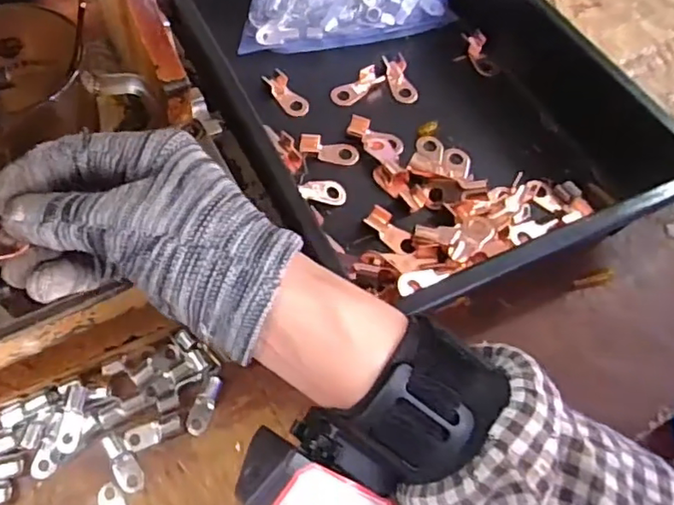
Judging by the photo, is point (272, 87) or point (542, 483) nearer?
point (542, 483)

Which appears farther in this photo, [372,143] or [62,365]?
[372,143]

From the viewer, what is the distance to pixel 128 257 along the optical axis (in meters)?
0.20

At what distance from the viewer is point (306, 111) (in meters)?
0.44

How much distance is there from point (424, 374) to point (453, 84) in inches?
12.17

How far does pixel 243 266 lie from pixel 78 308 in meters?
0.11

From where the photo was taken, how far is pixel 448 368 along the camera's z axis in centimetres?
22.7

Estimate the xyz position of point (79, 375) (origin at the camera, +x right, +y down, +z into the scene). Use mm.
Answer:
(-147, 69, 321)

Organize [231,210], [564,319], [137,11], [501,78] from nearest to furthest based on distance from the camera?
[231,210] → [137,11] → [564,319] → [501,78]

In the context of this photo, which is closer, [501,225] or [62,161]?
[62,161]

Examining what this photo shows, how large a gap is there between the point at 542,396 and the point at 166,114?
0.770ft

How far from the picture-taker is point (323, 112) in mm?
438

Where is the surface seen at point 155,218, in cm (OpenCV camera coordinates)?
(-6.6, -1.2, 20.4)

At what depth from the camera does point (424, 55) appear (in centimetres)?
48.2

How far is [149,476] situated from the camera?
0.32 metres

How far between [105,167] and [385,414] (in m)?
0.14

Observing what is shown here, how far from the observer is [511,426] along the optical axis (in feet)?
0.73

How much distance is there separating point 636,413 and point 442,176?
0.570 ft

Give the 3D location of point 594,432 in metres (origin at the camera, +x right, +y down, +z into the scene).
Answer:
(0.091, 0.064, 0.243)

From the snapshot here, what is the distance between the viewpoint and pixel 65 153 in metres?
0.23

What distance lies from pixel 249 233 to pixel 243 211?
0.01 meters

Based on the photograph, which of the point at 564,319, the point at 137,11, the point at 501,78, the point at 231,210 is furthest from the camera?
the point at 501,78

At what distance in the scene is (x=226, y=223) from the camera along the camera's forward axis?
210 millimetres
